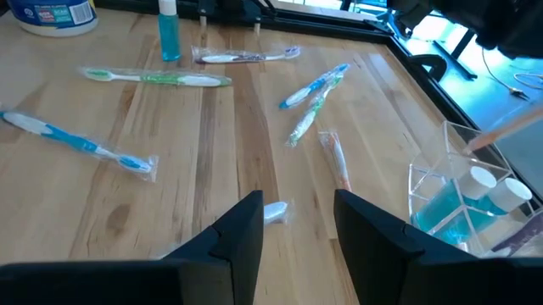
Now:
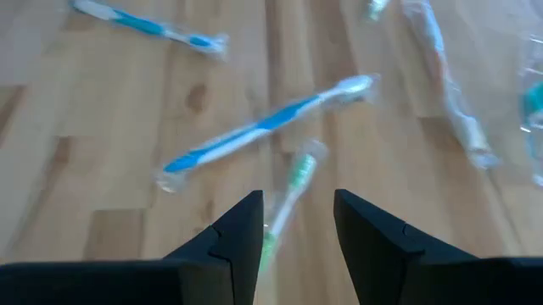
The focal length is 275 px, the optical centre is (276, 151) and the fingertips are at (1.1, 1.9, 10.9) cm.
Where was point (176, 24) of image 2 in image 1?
[110, 143]
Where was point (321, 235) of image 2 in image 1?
out of view
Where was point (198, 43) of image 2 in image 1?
[128, 164]
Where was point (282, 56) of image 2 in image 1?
[211, 176]
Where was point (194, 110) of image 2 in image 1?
[115, 232]
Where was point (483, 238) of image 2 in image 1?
out of view
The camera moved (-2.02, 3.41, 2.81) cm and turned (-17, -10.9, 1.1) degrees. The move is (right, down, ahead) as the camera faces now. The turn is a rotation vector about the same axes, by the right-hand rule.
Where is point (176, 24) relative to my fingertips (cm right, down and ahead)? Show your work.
Same point in image 1: (110, 143)
Lens distortion: small
Corrected for the turn = (110, 143) rotated by (17, 10.9, -1.1) degrees = (168, 65)
Parallax in y = 65 - 24 = 41 px
Pixels from centre = 65 - 151 = -86 px
Depth = (focal length * move down - pixels from centre * move ahead) / parallax = (275 * 3.41 - (-86) * 2.81) / 41 = (937.75 - (-241.66)) / 41 = 1179.41 / 41 = 28.8 cm
Right of the camera ~ -10.6 cm
Down from the camera ~ -13.5 cm
From the fingertips = (right, down, depth) - fingertips = (-10.6, -13.5, 28.8) - (1.1, 1.9, 10.9) = (-11.7, -15.4, 17.9) cm
Between the fingers? no
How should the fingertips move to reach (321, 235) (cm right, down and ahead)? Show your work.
Same point in image 1: out of view, so can't triangulate
Estimated depth ~ 19.4 cm
Right of the camera = (x - centre x) * depth / focal length = (321 - 276) * 19.4 / 275 = 3.2 cm
Down from the camera = (y - centre y) * depth / focal length = (235 - 151) * 19.4 / 275 = 5.9 cm
From the fingertips = (right, down, depth) - fingertips = (3.2, 5.9, 19.4) - (1.1, 1.9, 10.9) = (2.1, 4.0, 8.5) cm
Between the fingers? no
